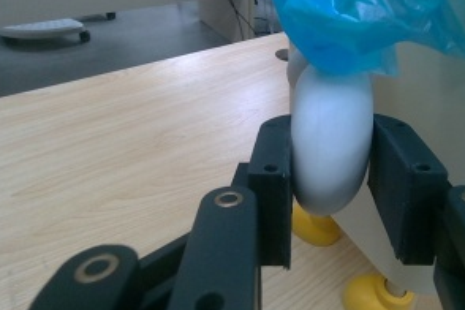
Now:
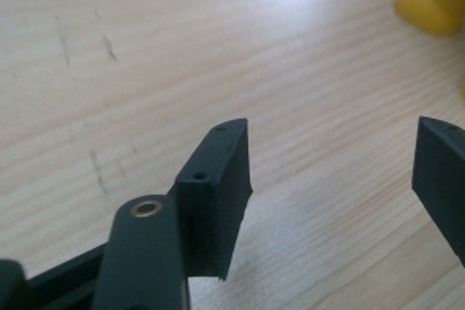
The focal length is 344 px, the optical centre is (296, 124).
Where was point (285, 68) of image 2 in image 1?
hidden
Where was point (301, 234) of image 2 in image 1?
out of view
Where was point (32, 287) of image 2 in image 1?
on the gripper
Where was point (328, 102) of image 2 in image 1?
out of view
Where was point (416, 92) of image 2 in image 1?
[298, 300]
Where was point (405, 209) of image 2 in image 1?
out of view
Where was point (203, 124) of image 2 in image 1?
out of view
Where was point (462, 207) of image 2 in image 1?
on the gripper
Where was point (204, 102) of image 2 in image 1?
out of view
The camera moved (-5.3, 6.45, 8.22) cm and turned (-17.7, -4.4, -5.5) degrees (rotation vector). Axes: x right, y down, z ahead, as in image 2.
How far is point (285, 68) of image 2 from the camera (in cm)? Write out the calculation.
In image 1: hidden, so can't triangulate
Estimated depth ≈ 18.8 cm
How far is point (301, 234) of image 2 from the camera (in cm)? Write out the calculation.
In image 1: out of view, so can't triangulate
Estimated depth ≈ 13.8 cm
